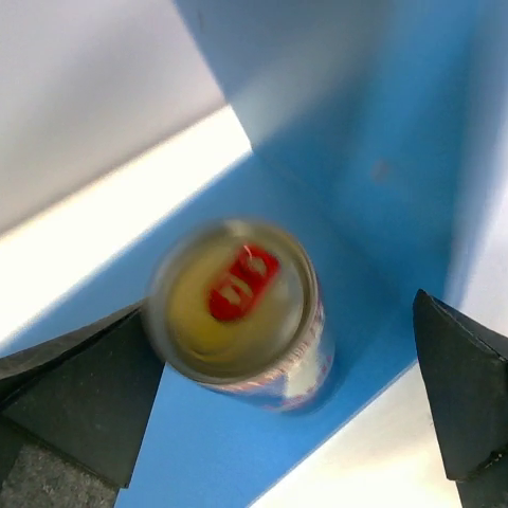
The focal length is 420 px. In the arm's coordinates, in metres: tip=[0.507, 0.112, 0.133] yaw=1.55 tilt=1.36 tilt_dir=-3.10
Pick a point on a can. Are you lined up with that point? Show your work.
Can: at (236, 311)
Going straight down, the gripper lands at: (292, 303)
Offset right in the picture ≈ -0.010 m
Offset up in the picture ≈ -0.010 m
Picture right, in the arm's axes = (cos(yaw), sin(yaw)) = (cos(1.55), sin(1.55)) = (0.021, 1.000)
Picture up, in the arm's axes = (-sin(yaw), cos(yaw)) = (-1.000, 0.021)
Move = offset right × picture right + offset up × picture up = -0.010 × (0.021, 1.000) + (-0.010) × (-1.000, 0.021) = (0.010, -0.010) m
Target = tip + move = (0.507, 0.112) + (0.010, -0.010) = (0.517, 0.102) m
Length of the move = √(0.010² + (-0.010)²) = 0.014 m
Lined up (within 0.02 m)? 0.014 < 0.02, so yes
